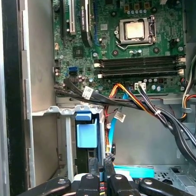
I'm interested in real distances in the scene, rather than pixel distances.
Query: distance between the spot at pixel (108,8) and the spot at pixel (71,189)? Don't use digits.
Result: Thirty-two centimetres.
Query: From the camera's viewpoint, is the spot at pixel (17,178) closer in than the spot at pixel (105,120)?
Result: Yes.
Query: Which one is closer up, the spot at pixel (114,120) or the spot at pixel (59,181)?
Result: The spot at pixel (59,181).
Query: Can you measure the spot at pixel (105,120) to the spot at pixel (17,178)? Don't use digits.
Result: Fourteen centimetres.
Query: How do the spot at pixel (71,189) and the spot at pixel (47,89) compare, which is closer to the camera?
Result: The spot at pixel (71,189).
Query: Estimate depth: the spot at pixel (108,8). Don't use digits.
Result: Thirty-three centimetres.
